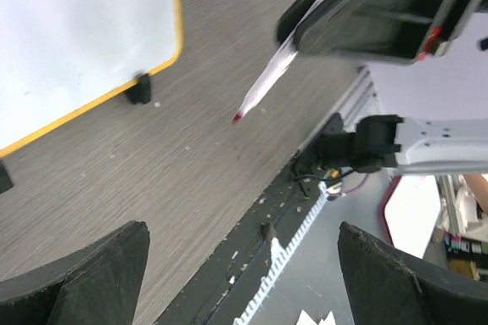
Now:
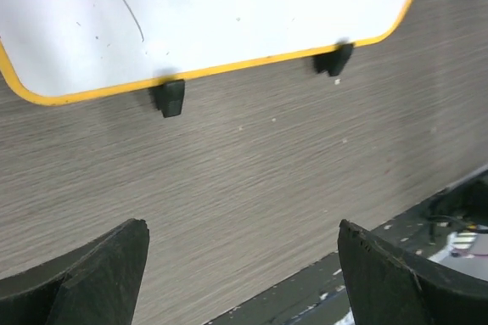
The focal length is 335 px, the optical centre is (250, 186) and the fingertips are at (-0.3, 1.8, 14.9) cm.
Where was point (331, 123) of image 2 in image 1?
[168, 138]
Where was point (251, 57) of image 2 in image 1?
[58, 117]
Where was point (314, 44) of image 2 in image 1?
[114, 86]
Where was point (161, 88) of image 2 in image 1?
out of view
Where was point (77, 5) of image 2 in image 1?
out of view
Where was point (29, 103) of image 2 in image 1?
out of view
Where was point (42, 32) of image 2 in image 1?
out of view
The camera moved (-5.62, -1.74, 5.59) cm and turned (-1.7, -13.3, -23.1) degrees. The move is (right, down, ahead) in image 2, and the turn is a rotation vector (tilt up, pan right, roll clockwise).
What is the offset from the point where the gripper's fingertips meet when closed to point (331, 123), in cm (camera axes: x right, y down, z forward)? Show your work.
Same point in image 1: (168, 138)
Lens distortion: small
Without the rotation = (168, 138) rotated by (1.7, 13.3, 23.1) degrees = (272, 117)
Shift in x = 272 - 331 = -59 px
Pixels from centre = 272 - 250 = 22 px
Depth = (focal length * move right - pixels from centre * move ahead) / shift = (335 * (-5.62) - 22 * 5.59) / (-59) = (-1882.7 - 122.98) / (-59) = -2005.68 / (-59) = 34.0 cm
Right of the camera = (x - centre x) * depth / focal length = (331 - 250) * 34.0 / 335 = 8.2 cm
Down from the camera = (y - centre y) * depth / focal length = (123 - 186) * 34.0 / 335 = -6.4 cm
From the fingertips = (right, down, depth) - fingertips = (8.2, -6.4, 34.0) - (-0.3, 1.8, 14.9) = (8.5, -8.2, 19.1) cm
Is that point where the fingertips would close? no
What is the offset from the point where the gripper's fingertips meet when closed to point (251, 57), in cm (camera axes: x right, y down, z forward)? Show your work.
Same point in image 1: (58, 117)
Lens distortion: small
Without the rotation = (58, 117) rotated by (1.7, 13.3, 23.1) degrees = (187, 63)
Shift in x = 187 - 251 = -64 px
Pixels from centre = 187 - 250 = -63 px
Depth = (focal length * move right - pixels from centre * move ahead) / shift = (335 * (-5.62) - (-63) * 5.59) / (-64) = (-1882.7 - (-352.17)) / (-64) = -1530.53 / (-64) = 23.9 cm
Right of the camera = (x - centre x) * depth / focal length = (251 - 250) * 23.9 / 335 = 0.1 cm
Down from the camera = (y - centre y) * depth / focal length = (57 - 186) * 23.9 / 335 = -9.2 cm
From the fingertips = (right, down, depth) - fingertips = (0.1, -9.2, 23.9) - (-0.3, 1.8, 14.9) = (0.4, -11.0, 9.0) cm
Is that point where the fingertips would close? no
